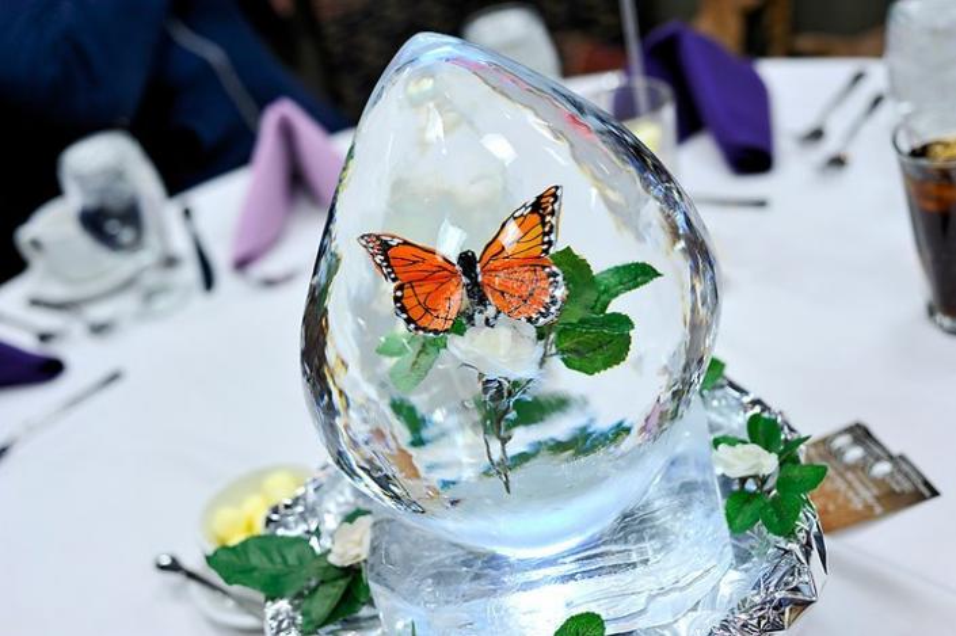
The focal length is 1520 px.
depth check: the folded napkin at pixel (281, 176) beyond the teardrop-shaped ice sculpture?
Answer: Yes
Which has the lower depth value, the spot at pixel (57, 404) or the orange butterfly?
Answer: The orange butterfly, it seems.
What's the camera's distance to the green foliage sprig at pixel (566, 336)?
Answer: Estimated at 0.84 metres.
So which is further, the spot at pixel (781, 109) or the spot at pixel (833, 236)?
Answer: the spot at pixel (781, 109)
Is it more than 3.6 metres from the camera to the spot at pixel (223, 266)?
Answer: No
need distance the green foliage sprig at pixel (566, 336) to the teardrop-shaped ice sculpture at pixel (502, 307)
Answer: 0.04 metres
